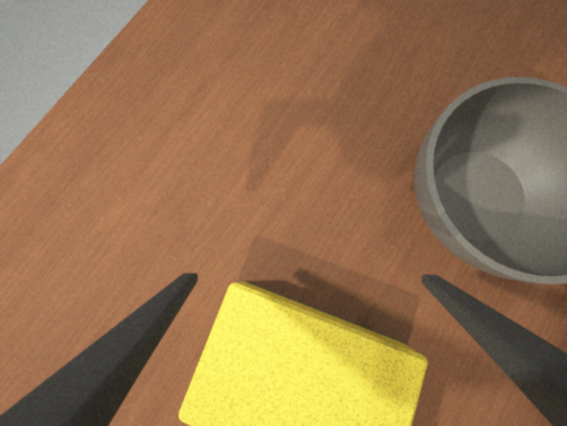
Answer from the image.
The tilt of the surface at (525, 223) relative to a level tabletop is 41 deg.
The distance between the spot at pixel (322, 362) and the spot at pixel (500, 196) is 15.8 cm.
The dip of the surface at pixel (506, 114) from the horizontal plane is 66 deg.
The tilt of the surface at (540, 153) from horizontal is 52 deg.
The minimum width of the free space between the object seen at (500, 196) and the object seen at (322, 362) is 5.4 cm.
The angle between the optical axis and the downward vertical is 11 deg.
